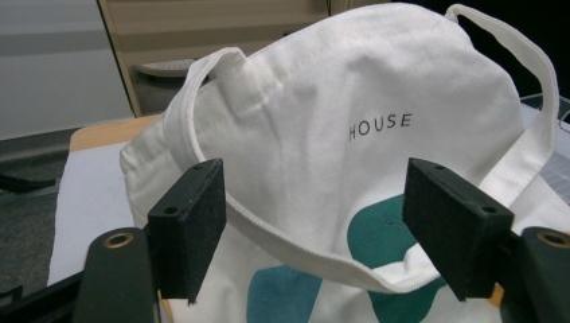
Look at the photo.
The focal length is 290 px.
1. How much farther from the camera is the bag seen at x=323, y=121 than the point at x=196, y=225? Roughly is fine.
About 113 millimetres.
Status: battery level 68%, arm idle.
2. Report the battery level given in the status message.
The battery level is 68%.
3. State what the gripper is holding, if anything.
Nothing clearly held; its fingers are open.
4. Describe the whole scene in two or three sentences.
A white fabric tote bag with the word "HOUSE" and green and blue shapes printed on it rests on a light-coloured surface. Its straps loop out at the sides and across the front. Black gripper fingers are in the foreground, and a grey floor and wooden furniture are visible behind.
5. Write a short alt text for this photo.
A white tote bag with printed lettering and coloured shapes, seen between the black fingers of an open gripper.
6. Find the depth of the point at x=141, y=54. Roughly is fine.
Close to 1291 millimetres.
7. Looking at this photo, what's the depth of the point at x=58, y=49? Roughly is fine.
Roughly 1120 millimetres.
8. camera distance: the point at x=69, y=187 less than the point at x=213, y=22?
Yes
